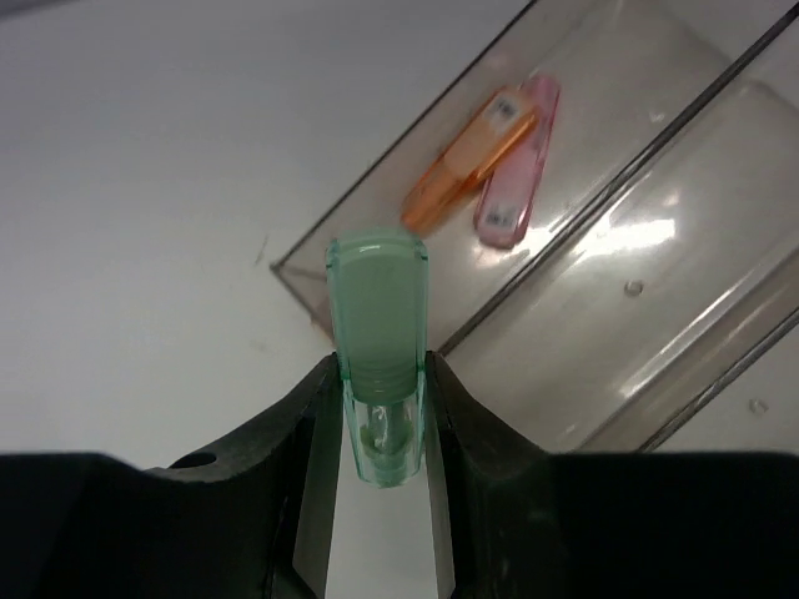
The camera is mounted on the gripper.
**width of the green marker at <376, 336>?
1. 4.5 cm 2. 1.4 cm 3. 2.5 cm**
3. 2.5 cm

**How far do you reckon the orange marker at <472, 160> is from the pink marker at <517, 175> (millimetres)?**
23 mm

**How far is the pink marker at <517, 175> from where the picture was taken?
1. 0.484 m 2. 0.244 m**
2. 0.244 m

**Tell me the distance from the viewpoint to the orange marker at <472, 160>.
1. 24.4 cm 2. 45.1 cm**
1. 24.4 cm

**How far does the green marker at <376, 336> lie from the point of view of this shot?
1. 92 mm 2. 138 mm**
2. 138 mm

